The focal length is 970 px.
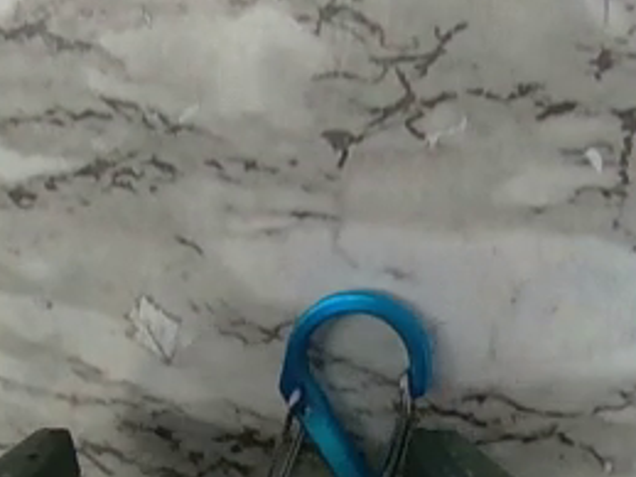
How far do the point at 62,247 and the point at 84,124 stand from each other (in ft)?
0.068

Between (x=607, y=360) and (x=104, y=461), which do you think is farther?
(x=104, y=461)

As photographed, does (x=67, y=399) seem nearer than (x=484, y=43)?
No

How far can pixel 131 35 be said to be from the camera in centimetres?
15.3

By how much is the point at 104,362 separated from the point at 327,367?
38 millimetres

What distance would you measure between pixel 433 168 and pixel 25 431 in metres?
0.084

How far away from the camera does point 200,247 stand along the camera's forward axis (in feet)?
0.507

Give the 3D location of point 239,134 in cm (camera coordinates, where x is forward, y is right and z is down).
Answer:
(15.1, -1.2, -1.6)

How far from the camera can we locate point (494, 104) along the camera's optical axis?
0.142 meters

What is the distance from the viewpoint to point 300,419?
0.154 metres

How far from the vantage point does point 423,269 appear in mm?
147

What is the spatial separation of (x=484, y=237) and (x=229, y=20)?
0.050m

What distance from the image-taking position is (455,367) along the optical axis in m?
0.148

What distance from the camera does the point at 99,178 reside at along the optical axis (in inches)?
6.17

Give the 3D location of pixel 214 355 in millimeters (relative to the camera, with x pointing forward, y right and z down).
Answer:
(157, -17, 19)

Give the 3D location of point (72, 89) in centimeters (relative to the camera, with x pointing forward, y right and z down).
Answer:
(15.6, -3.9, -2.4)

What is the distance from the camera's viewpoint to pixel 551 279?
144 mm

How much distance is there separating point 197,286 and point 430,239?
3.8cm

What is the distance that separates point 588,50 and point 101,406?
95mm

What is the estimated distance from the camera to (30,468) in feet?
0.394
